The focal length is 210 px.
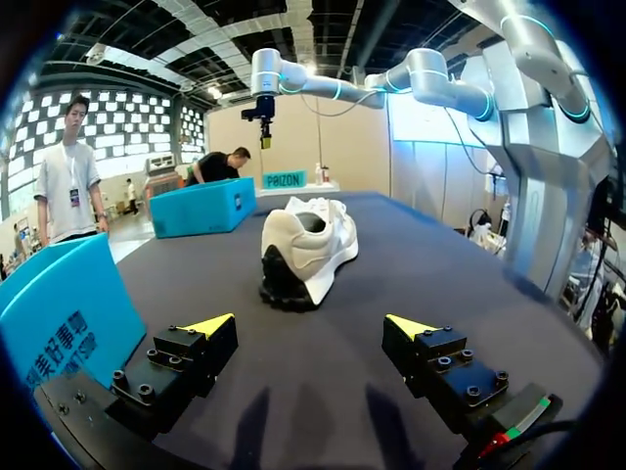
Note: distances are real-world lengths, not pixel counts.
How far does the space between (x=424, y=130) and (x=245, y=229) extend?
199.3 centimetres

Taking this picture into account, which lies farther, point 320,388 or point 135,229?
point 135,229

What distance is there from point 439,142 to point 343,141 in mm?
1075

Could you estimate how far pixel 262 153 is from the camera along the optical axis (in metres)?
2.44

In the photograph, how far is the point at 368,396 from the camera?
13.3 centimetres

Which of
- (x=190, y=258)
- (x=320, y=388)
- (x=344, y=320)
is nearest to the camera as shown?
(x=320, y=388)

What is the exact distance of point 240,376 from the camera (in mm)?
157

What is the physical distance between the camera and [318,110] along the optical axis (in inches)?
81.95

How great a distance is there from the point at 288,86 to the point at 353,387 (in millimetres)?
826

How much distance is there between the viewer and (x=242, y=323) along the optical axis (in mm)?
229

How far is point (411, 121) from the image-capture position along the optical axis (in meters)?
1.70

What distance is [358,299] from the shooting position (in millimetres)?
266

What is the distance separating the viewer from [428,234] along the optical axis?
470mm

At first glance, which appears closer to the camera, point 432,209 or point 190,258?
point 190,258

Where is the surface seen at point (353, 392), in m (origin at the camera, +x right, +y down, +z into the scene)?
(0.036, 0.130, 0.139)

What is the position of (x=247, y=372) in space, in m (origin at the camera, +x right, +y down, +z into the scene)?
(-0.061, 0.127, 0.162)

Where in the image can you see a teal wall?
(63, 317)

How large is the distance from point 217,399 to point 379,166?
2.43 metres
